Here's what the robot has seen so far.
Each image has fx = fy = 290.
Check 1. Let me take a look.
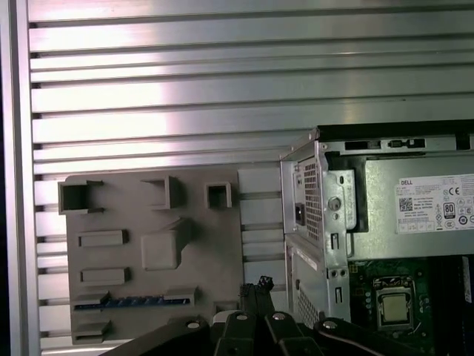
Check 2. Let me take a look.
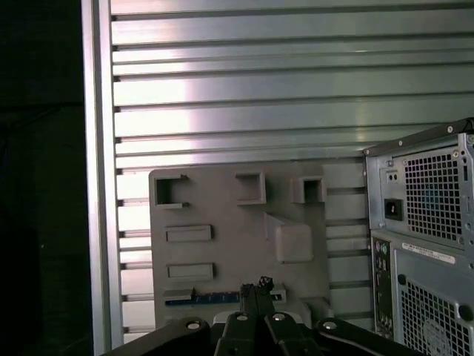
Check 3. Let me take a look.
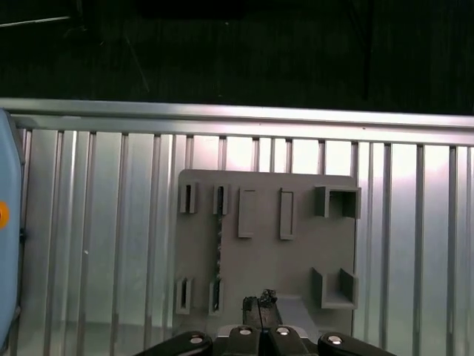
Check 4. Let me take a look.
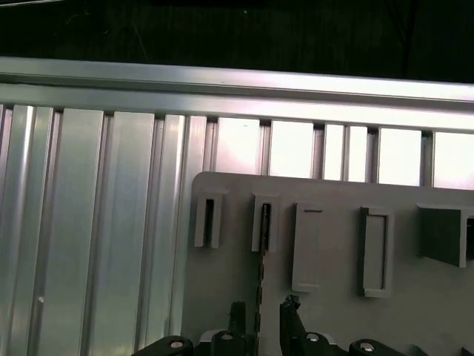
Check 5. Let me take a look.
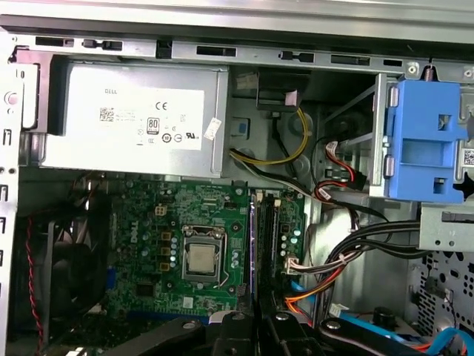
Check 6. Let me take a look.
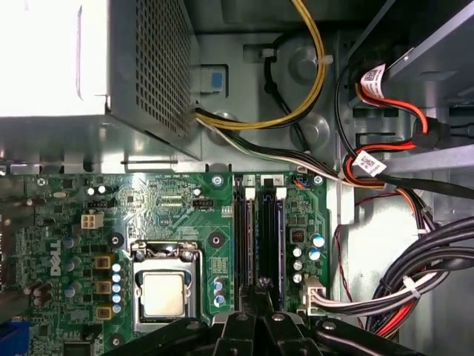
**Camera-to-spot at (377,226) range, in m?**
~0.224 metres

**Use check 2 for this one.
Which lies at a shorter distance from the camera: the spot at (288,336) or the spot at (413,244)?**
the spot at (288,336)

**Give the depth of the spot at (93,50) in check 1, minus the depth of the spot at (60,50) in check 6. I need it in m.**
0.304 metres

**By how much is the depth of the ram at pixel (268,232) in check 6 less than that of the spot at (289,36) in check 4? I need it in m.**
0.800 metres

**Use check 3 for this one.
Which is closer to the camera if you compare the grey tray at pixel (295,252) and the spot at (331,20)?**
the grey tray at pixel (295,252)

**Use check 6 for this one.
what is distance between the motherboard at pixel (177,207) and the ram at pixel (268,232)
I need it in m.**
~0.069 metres

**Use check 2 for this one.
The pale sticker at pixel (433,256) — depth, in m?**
~0.249 metres

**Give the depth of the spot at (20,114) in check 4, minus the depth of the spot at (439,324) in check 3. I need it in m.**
-0.124 metres

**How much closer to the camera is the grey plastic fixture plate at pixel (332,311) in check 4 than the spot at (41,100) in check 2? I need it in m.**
0.943 metres

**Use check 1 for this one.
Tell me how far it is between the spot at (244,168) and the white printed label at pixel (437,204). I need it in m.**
~0.213 metres

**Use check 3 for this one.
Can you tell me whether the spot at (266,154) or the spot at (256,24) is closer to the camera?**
the spot at (266,154)

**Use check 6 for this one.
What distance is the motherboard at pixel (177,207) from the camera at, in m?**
~0.216 metres

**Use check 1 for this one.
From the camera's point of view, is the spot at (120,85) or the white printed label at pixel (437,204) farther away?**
the spot at (120,85)

